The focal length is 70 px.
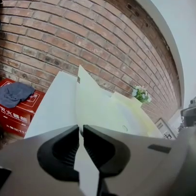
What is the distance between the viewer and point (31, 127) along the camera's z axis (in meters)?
0.107

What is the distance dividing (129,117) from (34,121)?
46.2 cm

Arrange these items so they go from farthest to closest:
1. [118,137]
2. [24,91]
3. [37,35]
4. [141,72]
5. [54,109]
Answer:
[141,72] → [24,91] → [37,35] → [54,109] → [118,137]

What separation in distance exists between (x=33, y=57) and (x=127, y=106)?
2.442ft

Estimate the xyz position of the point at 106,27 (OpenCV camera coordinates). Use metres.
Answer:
(0.077, -0.423, 0.342)

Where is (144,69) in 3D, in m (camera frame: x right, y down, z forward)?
(0.432, -0.239, 0.614)

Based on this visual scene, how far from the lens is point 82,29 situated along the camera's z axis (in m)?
0.314

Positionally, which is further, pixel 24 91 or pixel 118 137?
pixel 24 91

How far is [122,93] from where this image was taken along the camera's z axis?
691 millimetres

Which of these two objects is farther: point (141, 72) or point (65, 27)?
point (141, 72)

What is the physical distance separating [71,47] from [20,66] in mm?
380

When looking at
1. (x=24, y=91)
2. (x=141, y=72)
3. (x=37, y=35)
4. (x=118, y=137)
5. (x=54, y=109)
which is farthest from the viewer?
(x=141, y=72)

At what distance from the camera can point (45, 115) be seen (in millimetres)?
148

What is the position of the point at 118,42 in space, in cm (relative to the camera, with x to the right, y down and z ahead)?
(15.8, -36.2, 41.7)

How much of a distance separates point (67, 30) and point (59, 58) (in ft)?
0.566

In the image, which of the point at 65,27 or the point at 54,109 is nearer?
the point at 54,109

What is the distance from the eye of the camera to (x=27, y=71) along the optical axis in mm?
327

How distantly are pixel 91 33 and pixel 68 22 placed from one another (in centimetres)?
14.9

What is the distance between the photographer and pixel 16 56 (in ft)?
0.798

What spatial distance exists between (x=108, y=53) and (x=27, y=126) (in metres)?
0.770

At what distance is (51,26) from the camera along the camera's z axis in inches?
9.55

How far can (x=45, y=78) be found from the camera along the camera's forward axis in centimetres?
40.3

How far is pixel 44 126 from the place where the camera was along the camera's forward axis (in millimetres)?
127
